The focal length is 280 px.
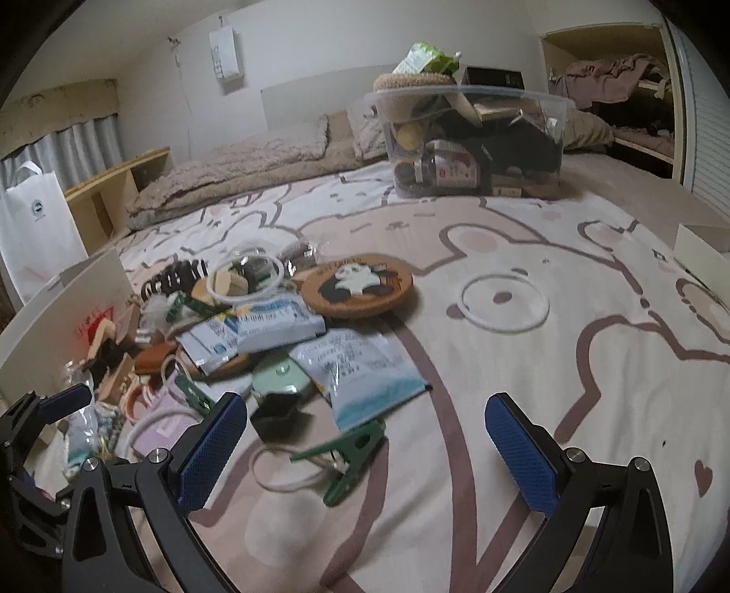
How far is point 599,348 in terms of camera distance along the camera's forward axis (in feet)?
0.50

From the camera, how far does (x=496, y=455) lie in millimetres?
120

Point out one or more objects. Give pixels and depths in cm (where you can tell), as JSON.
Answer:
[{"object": "lone white ring", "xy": [504, 304]}, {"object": "clear plastic container", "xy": [475, 142]}, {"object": "green clip", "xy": [349, 457], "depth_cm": 12.8}, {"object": "wooden shelf", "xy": [114, 192]}, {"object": "blue-white packet", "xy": [365, 379], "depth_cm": 16.3}, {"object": "white bag", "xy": [37, 228]}]

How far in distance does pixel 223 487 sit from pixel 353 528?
0.272ft

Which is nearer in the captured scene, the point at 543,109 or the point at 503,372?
the point at 503,372

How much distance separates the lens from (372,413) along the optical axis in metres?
0.15

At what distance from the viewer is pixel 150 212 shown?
2.528 feet

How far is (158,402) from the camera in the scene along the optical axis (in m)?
0.18

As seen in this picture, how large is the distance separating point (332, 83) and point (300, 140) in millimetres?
440

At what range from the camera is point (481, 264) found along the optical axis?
10.53 inches

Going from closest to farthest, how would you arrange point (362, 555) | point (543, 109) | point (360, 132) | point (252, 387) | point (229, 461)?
point (362, 555) → point (229, 461) → point (252, 387) → point (543, 109) → point (360, 132)

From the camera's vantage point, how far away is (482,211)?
0.39 m

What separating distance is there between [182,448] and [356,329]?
161 mm

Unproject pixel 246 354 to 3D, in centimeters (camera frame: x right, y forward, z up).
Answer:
(-9.2, 19.9, -3.1)

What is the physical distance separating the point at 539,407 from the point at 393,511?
99 mm

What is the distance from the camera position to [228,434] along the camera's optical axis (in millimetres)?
88

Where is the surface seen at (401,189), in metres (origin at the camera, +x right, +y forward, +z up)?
(0.064, 0.492, 0.235)

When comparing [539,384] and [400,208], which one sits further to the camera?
[400,208]
